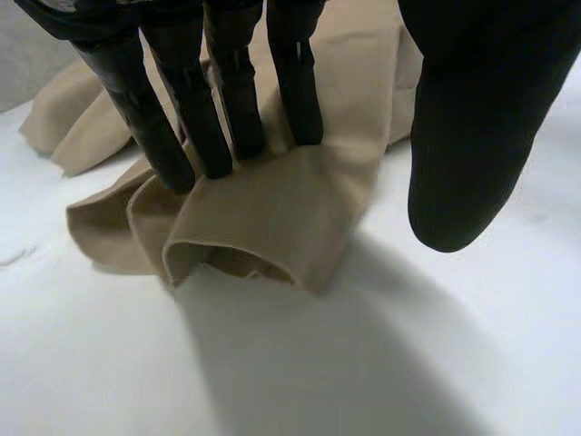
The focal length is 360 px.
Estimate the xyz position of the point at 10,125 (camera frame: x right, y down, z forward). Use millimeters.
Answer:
(-431, -146, 542)

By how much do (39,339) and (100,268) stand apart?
4.6 cm

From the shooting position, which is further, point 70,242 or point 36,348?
point 70,242

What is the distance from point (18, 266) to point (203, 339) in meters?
0.165

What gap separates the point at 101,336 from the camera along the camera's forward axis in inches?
6.83

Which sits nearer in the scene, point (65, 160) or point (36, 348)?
point (36, 348)

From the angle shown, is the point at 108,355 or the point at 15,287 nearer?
the point at 108,355

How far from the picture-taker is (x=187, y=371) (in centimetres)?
15.0

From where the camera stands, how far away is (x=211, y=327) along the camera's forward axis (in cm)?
16.3

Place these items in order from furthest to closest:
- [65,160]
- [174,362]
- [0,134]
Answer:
1. [0,134]
2. [65,160]
3. [174,362]

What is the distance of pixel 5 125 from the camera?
0.556m

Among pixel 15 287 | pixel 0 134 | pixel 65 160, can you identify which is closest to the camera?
pixel 15 287

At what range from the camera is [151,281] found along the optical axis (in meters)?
0.192

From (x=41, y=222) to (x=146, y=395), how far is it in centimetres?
19.6

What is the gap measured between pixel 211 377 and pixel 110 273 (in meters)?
0.097

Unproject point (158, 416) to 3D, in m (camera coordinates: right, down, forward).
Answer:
(-0.053, 0.078, 0.140)

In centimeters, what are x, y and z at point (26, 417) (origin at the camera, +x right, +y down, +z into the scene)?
(-11.6, 8.6, 15.5)

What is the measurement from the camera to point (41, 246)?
0.247 m

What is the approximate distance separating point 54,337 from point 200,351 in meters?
0.086

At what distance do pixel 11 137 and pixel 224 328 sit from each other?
19.84 inches

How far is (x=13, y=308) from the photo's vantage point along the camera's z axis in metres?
0.206

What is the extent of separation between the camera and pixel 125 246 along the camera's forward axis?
8.39 inches

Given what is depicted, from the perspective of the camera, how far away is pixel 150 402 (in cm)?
14.5
